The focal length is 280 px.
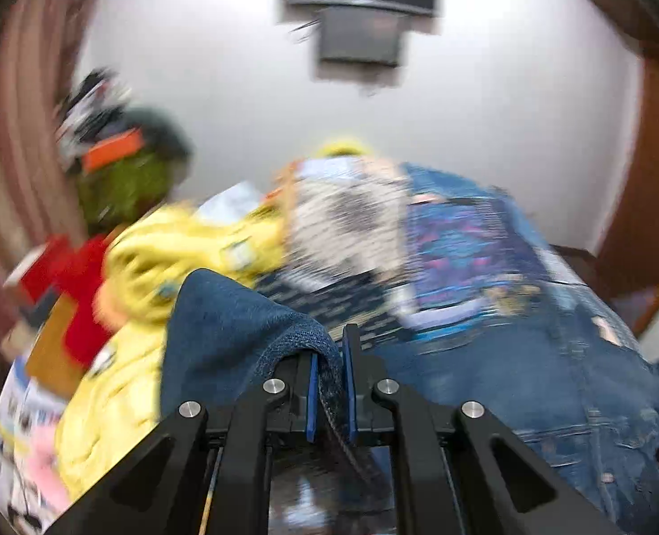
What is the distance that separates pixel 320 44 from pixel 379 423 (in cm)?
130.7

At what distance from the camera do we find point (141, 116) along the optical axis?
0.888 metres

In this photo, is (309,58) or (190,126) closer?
(309,58)

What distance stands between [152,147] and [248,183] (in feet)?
1.877

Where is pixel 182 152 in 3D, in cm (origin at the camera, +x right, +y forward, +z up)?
(-78.1, 121.5, 60.7)

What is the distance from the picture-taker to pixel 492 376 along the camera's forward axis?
0.793 feet

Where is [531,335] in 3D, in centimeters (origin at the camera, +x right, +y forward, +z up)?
(25.6, 27.2, -8.7)

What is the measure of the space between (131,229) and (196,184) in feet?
4.144

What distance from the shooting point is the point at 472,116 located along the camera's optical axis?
110.7cm

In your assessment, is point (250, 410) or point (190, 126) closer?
point (250, 410)

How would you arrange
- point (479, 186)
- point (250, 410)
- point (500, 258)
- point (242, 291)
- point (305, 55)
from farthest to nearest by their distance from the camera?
1. point (305, 55)
2. point (479, 186)
3. point (500, 258)
4. point (242, 291)
5. point (250, 410)

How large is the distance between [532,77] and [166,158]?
2053mm

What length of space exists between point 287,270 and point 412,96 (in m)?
1.152

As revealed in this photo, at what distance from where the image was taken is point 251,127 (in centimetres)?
120.5

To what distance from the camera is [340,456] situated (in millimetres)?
99

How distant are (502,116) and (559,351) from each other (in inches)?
53.86

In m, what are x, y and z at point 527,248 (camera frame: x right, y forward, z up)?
(0.465, 0.524, 0.044)

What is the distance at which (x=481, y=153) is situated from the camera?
1.223 m

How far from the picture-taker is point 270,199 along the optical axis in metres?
0.497

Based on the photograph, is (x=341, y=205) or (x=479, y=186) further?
(x=479, y=186)

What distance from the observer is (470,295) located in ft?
1.296

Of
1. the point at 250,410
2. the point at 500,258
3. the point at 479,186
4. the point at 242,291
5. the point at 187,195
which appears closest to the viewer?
the point at 250,410

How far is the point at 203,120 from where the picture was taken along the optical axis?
116.4cm
